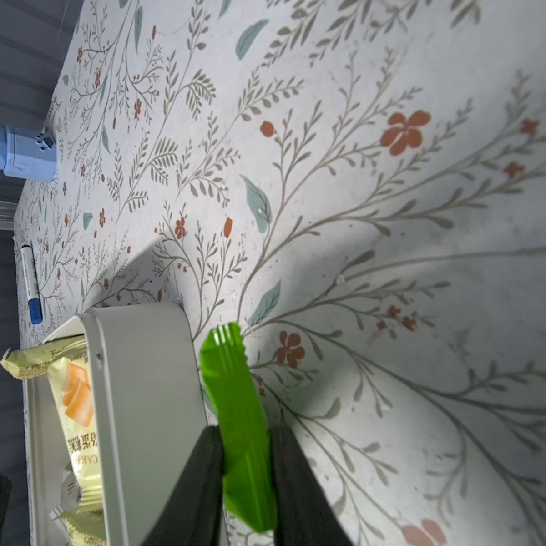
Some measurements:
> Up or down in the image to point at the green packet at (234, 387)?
Up.
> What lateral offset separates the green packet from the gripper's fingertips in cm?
Left 0.5 cm.
